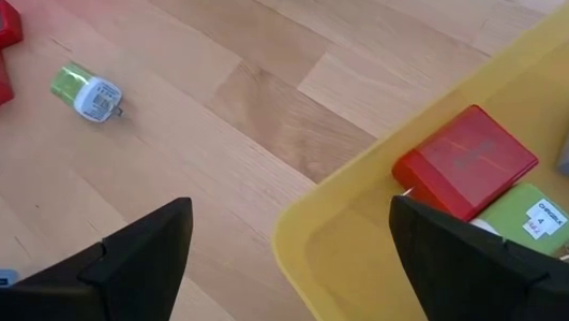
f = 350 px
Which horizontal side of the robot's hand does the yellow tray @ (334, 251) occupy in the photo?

Right.

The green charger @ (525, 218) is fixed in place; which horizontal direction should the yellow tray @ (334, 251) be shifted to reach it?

Right.

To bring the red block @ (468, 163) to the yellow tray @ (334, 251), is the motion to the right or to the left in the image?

Left.

